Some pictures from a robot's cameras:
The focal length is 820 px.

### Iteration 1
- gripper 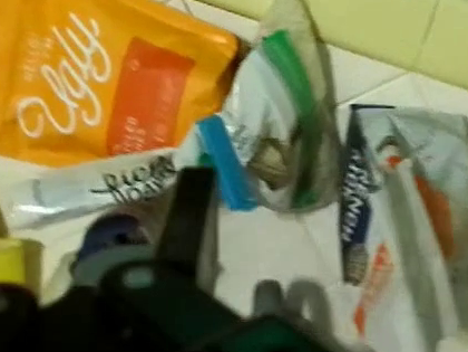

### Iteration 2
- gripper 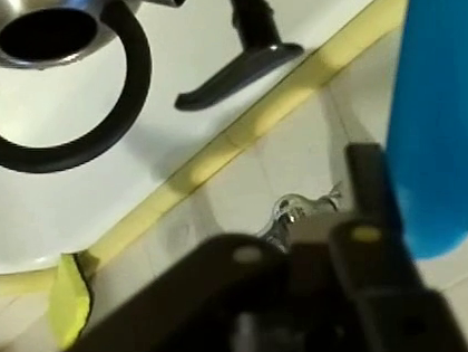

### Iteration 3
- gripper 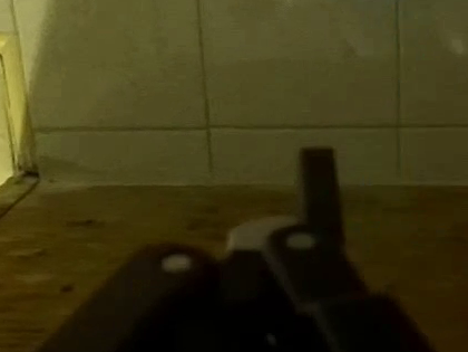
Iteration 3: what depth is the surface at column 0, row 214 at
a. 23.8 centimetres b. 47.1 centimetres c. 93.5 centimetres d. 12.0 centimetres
b
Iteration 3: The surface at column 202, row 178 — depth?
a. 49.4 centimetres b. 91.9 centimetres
a
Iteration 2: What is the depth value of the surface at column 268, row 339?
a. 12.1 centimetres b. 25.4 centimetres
a
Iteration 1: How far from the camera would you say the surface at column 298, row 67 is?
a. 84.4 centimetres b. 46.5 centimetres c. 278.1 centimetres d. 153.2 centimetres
b
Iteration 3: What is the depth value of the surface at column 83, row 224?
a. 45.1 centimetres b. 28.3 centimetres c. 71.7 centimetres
a
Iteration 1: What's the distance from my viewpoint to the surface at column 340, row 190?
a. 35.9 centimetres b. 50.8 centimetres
b
